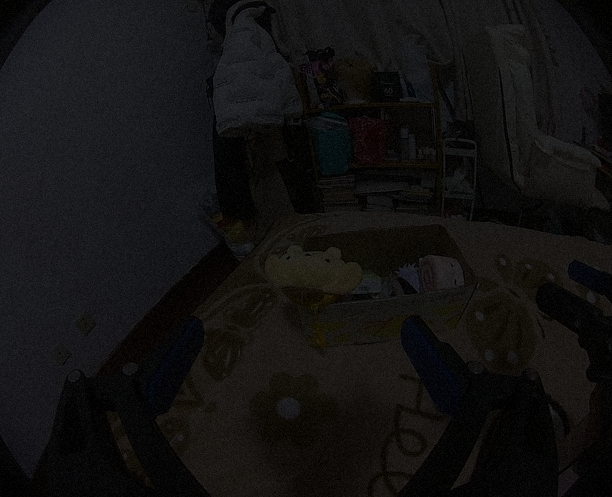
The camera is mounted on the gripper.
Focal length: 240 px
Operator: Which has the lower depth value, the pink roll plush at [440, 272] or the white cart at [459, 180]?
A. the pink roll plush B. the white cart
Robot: A.
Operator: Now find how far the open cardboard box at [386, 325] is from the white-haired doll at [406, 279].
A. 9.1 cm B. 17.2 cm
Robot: A.
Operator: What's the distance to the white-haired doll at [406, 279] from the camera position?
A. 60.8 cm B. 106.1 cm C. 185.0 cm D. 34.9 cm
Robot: D.
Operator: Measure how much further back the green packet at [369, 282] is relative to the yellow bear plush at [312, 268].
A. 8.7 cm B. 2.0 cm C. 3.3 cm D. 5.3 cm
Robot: A.
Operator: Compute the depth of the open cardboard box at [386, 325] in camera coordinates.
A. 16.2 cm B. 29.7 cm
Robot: B.
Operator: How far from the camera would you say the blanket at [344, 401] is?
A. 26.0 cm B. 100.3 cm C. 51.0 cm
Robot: A.
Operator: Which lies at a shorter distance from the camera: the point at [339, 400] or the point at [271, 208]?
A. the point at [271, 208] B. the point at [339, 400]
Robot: B.
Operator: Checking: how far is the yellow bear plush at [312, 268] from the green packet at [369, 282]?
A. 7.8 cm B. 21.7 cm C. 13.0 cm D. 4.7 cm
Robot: C.
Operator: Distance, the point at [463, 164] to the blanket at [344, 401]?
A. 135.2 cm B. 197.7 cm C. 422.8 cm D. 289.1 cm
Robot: A.
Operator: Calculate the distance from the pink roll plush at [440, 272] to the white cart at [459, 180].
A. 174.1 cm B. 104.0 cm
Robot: B.
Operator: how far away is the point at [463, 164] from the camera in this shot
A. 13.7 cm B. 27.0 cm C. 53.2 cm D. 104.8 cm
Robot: D.
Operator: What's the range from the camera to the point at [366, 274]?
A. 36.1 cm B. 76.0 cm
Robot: A.
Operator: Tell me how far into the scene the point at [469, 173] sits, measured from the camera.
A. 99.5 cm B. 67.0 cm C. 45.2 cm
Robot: A.
